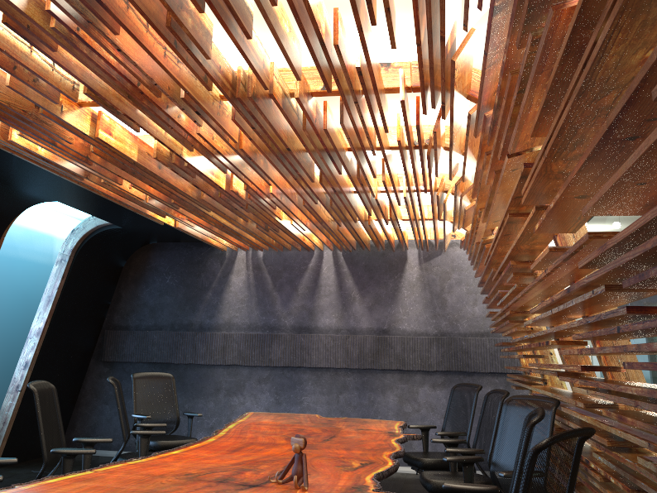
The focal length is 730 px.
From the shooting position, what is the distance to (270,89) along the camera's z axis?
4199 mm

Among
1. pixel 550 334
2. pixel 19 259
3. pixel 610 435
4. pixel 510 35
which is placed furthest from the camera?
pixel 19 259

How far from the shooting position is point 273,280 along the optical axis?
10997mm

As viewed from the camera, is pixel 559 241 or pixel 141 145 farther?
pixel 141 145

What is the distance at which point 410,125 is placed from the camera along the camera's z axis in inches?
198

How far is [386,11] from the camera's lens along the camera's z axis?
3.12 meters

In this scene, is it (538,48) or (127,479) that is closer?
(538,48)

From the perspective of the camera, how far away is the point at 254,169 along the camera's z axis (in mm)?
5994

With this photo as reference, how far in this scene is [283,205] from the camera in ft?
24.7

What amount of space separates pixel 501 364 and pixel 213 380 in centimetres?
406

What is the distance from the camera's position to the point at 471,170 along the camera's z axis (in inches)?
228

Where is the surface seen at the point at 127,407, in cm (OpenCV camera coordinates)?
(-294, 232, 1105)

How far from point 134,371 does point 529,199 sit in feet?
28.1

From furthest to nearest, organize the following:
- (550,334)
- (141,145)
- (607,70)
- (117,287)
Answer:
(117,287)
(141,145)
(550,334)
(607,70)

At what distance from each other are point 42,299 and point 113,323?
5.55 ft

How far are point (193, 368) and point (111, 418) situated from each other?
55.4 inches

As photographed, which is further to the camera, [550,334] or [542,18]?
[550,334]

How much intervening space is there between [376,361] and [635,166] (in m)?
8.83

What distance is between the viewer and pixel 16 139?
5.28 metres

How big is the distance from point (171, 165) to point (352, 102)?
2041 mm

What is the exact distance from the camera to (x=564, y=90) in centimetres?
253

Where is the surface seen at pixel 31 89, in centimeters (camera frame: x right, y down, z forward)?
(-184, -96, 433)

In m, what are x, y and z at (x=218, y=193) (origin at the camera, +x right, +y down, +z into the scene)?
(-1.08, -0.51, 7.14)
